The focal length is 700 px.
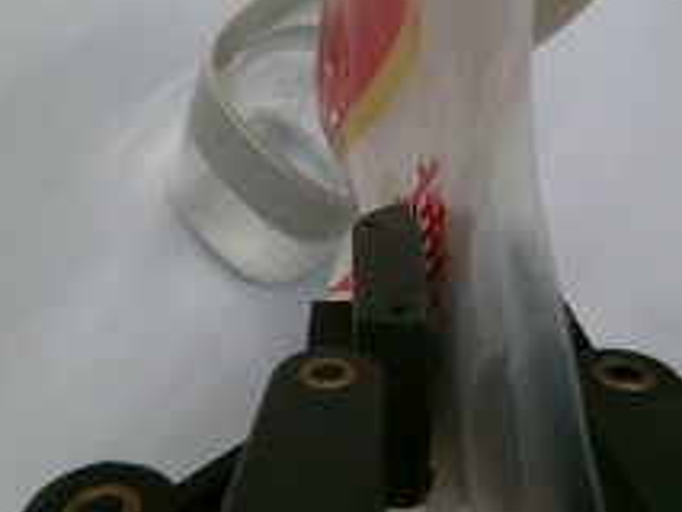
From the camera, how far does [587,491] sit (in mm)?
65

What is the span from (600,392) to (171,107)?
26.6 cm

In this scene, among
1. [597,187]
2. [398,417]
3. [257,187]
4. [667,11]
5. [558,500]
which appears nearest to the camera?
[558,500]

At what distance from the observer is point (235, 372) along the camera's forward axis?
279 millimetres

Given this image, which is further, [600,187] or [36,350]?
[600,187]

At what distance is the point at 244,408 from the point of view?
10.87 inches

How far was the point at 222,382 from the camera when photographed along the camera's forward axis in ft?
0.906

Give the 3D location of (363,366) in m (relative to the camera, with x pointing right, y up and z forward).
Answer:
(0.003, -0.012, 0.077)

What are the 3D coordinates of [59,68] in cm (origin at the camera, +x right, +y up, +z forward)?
(-11.8, 7.9, 29.3)

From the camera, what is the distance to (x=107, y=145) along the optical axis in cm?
29.0

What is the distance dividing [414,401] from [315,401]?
0.019m

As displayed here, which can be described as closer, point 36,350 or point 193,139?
point 193,139

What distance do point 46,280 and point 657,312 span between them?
0.295m

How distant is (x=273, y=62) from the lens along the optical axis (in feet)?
0.776

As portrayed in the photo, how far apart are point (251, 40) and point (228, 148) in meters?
0.037

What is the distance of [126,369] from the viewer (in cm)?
26.6

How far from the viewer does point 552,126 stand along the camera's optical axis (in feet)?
1.216

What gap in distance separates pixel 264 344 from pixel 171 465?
0.193 feet

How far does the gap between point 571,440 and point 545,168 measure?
0.312m

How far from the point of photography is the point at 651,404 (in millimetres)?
69

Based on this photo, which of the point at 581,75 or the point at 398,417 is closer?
the point at 398,417

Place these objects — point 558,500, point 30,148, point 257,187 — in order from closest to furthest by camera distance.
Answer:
point 558,500 < point 257,187 < point 30,148

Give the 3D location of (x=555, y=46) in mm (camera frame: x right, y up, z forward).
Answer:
(121, 118, 387)
